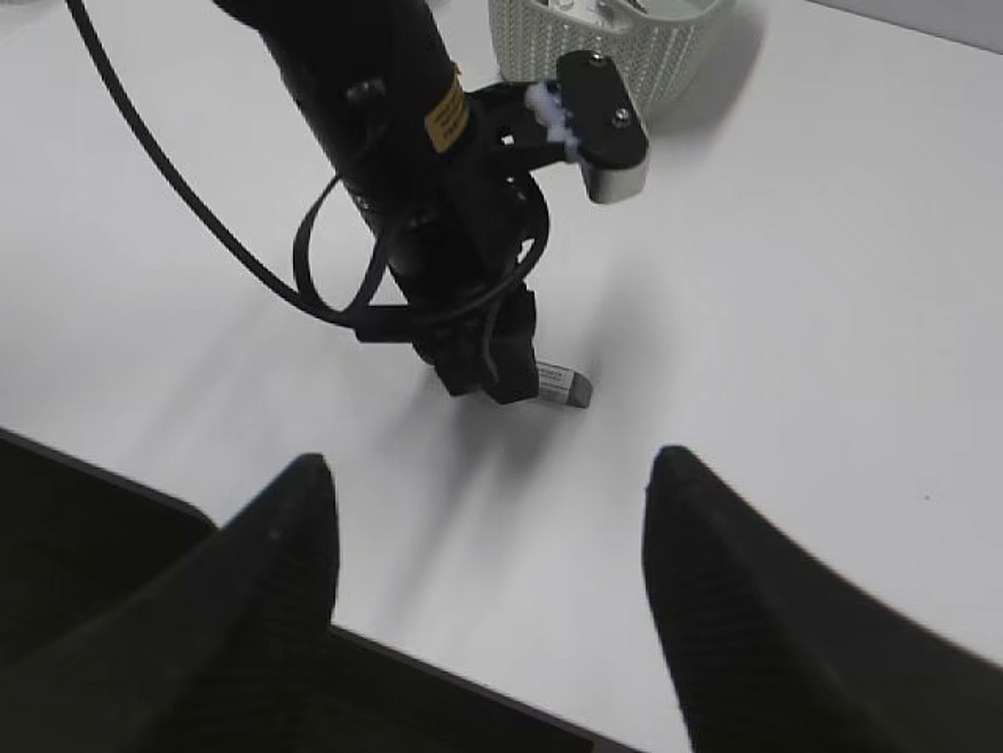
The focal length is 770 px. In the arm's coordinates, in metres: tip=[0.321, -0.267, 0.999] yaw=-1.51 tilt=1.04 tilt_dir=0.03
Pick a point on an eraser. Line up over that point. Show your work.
Eraser: pixel (561, 386)
Going straight down, the gripper lands at: (460, 742)
Gap right in the picture ≈ 0.049 m
Gap up in the picture ≈ 0.155 m
Picture right, in the arm's axes = (cos(yaw), sin(yaw)) = (cos(-1.51), sin(-1.51)) = (0.061, -0.998)
Picture up, in the arm's axes = (-sin(yaw), cos(yaw)) = (0.998, 0.061)
Move = gap right × picture right + gap up × picture up = 0.049 × (0.061, -0.998) + 0.155 × (0.998, 0.061) = (0.158, -0.039) m
Target = tip + move = (0.321, -0.267) + (0.158, -0.039) = (0.479, -0.306) m
Distance to move = √(0.158² + (-0.039)²) = 0.163 m
Lined up before moving (within 0.02 m)? 0.163 ≥ 0.02, so no
